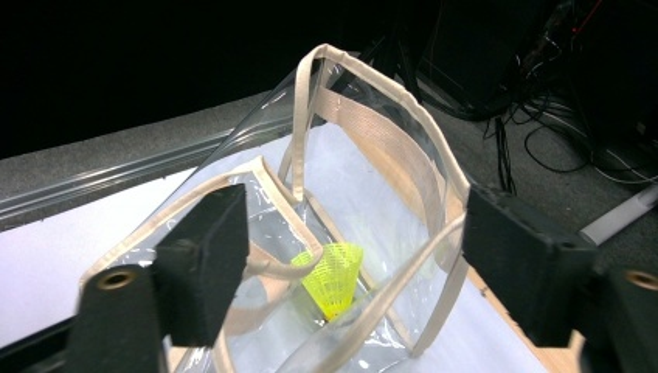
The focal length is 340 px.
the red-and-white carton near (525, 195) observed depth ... not in this picture
yellow shuttlecock visible ... yes
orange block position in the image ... orange block not visible
